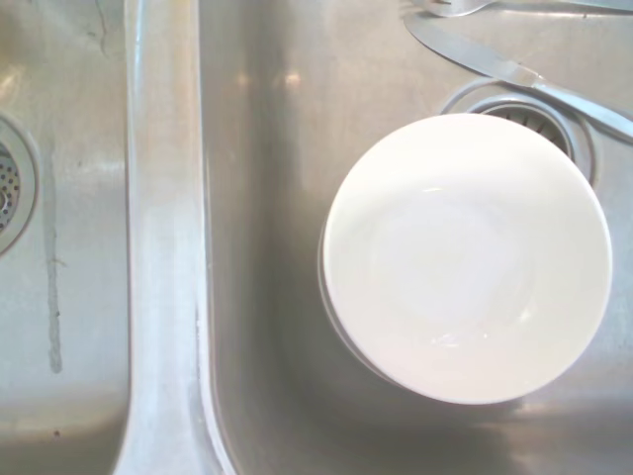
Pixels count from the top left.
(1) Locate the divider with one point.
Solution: (163, 248)
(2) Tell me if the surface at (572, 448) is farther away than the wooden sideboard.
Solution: no wooden sideboard visible
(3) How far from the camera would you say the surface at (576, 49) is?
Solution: 426 mm
